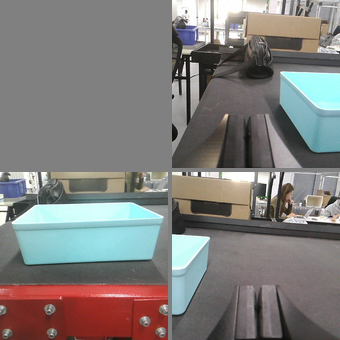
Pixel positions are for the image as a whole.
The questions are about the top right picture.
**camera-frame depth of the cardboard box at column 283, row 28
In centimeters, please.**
107.2 centimeters

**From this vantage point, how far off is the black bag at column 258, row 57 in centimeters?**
70.5 centimeters

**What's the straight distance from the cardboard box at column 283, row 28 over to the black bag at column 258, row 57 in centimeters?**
46.6 centimeters

